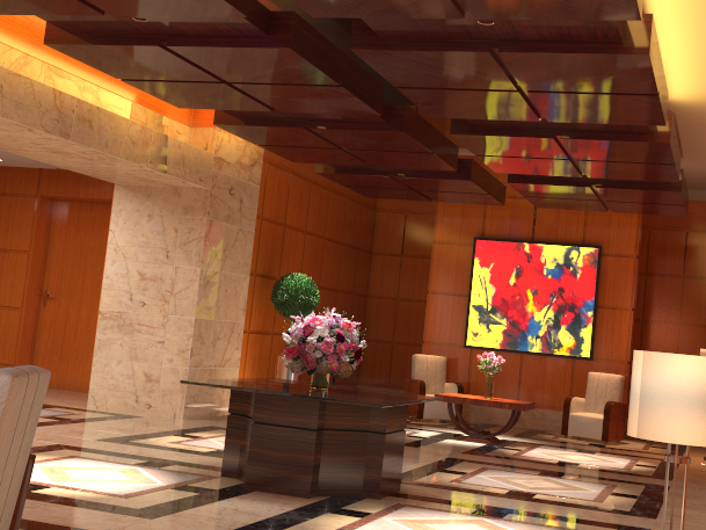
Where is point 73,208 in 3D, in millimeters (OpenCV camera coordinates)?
(-3985, -818, 15069)

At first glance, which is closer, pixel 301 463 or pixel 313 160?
pixel 301 463

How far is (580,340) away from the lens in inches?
604

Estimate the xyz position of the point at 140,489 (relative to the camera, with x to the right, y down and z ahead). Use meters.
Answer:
(-1.46, 1.55, 7.28)

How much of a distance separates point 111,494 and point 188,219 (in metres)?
5.89

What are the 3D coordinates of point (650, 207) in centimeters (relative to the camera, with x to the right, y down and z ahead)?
(403, -78, 1364)

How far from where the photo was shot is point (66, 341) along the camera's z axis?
14.9 metres

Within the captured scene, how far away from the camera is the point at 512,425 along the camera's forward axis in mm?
13066

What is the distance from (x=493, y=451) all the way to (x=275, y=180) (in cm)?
531

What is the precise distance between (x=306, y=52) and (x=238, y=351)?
625 cm

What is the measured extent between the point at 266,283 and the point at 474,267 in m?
3.35

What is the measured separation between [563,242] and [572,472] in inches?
227

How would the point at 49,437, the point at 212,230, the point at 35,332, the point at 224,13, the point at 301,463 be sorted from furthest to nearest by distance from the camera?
the point at 35,332, the point at 212,230, the point at 49,437, the point at 301,463, the point at 224,13

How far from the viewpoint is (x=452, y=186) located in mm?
13722

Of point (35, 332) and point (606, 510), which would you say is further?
point (35, 332)

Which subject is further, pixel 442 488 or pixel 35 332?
pixel 35 332

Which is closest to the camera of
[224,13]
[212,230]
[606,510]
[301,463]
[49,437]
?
[224,13]

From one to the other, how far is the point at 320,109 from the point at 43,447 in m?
3.88

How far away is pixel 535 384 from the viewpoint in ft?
51.1

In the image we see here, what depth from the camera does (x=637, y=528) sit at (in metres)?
7.45

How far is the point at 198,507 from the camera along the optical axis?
6812 millimetres

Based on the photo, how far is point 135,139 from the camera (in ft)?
35.7

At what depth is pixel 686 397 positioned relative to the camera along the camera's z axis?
124 inches
